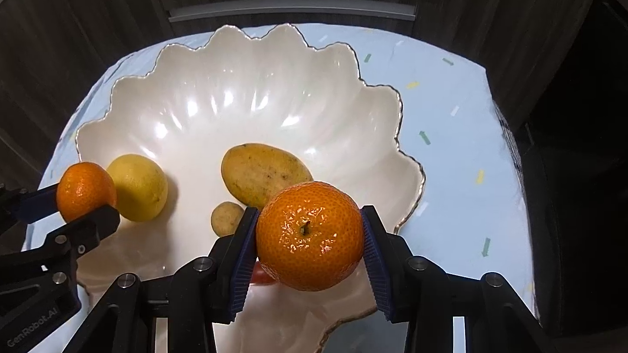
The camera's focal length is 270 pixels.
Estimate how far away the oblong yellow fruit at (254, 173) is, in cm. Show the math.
Real span ≈ 5.2 cm
Endpoints: (227, 189), (290, 153)
Span in pixels = √((290 − 227)² + (189 − 153)²) = 73 px
Depth = focal length × real span / span in pixels = 270 × 5.2 / 73 = 19.2 cm
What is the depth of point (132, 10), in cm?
53.1
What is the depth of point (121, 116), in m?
0.22
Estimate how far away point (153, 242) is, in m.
0.19
